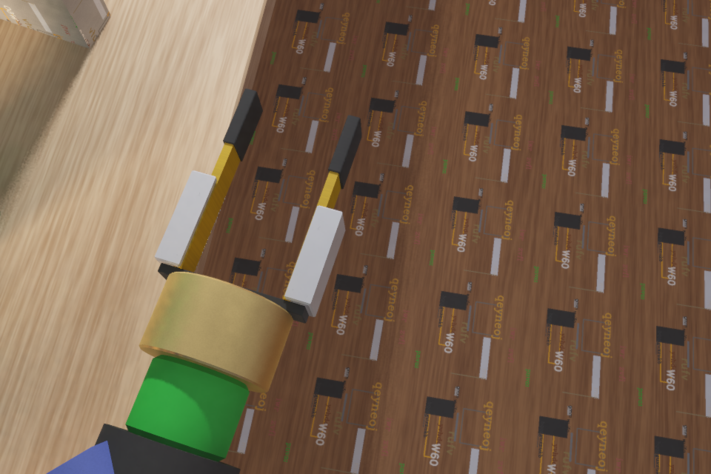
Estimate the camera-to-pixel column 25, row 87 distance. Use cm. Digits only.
57.5
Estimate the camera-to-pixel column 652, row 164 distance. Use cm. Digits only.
158.7
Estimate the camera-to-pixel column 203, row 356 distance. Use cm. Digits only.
37.1
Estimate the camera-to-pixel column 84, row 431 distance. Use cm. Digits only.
47.4
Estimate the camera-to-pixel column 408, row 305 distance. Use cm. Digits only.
146.8
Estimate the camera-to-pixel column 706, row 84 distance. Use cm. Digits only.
166.4
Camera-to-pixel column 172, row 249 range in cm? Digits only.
41.8
